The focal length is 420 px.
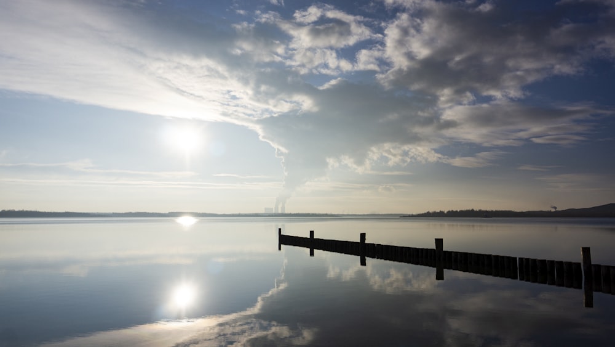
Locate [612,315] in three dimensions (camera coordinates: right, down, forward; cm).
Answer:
(1277, 591, 1761)

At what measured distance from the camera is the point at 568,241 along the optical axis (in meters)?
60.1

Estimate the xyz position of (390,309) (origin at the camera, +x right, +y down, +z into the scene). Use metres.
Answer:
(3.69, 6.01, 18.62)

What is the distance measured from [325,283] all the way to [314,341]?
12594mm

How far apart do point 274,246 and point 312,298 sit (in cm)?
3526

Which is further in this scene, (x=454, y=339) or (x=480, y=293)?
(x=480, y=293)

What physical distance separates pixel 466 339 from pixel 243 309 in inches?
386

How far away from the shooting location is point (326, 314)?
17516 mm

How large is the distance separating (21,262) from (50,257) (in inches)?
162

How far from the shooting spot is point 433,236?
7381 centimetres

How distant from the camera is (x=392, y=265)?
1382 inches

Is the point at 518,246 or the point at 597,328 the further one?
the point at 518,246

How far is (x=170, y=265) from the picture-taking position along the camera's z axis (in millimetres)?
37750

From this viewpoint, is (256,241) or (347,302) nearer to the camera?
(347,302)

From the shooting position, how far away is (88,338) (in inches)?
583

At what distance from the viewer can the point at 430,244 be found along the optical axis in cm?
5772

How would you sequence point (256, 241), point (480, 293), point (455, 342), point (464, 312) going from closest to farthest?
point (455, 342) < point (464, 312) < point (480, 293) < point (256, 241)

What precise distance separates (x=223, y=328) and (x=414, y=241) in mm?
50386

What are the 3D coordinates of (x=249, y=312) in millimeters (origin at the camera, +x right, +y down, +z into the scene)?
(-2528, 6084, 18516)

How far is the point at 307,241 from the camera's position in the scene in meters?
48.9

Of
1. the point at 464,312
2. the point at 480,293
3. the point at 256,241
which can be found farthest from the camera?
the point at 256,241

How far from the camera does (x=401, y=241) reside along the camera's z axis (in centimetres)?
6347

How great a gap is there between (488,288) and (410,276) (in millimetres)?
5998
